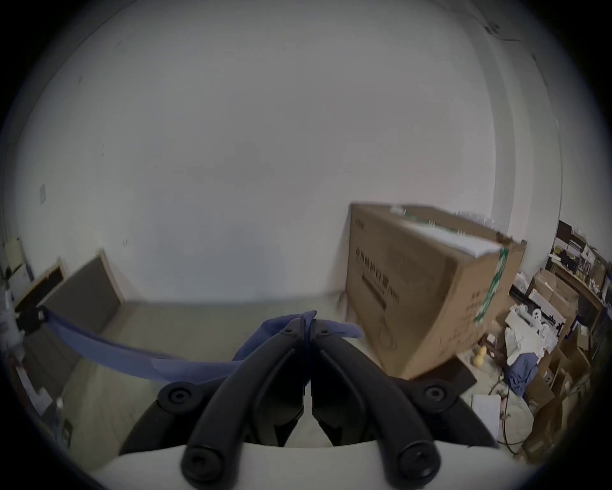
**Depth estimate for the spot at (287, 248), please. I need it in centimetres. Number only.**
85.3

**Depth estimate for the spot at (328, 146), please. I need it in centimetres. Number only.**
68.7

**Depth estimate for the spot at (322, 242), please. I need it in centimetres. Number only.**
86.1

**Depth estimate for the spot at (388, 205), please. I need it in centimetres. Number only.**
79.5

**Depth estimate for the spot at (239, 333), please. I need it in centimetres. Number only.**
67.4

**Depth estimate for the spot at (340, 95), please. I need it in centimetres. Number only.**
59.3

